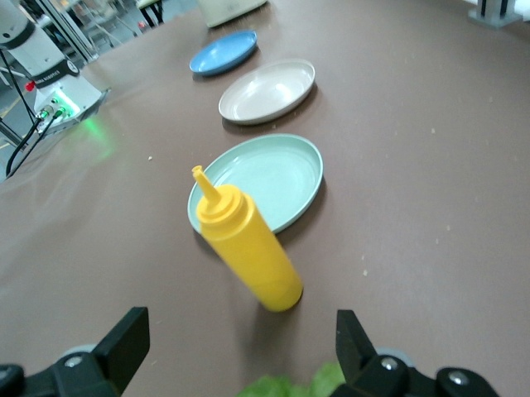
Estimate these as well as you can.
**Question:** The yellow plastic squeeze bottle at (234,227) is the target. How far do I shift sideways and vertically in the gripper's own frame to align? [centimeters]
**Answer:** left 1.1, up 3.3

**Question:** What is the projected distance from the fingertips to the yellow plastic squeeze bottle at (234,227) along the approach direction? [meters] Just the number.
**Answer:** 0.066

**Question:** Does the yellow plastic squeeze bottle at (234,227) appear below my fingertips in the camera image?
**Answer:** no

